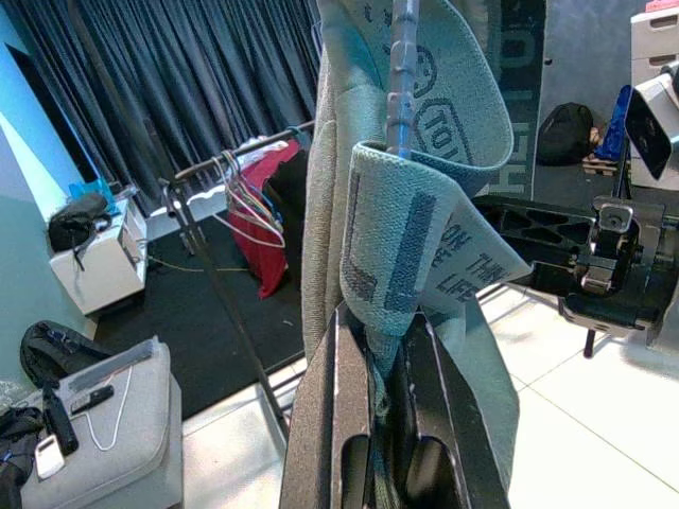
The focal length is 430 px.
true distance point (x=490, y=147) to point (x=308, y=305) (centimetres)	6.2
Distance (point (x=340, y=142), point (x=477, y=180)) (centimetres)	3.5
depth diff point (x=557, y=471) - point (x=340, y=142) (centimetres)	83.7
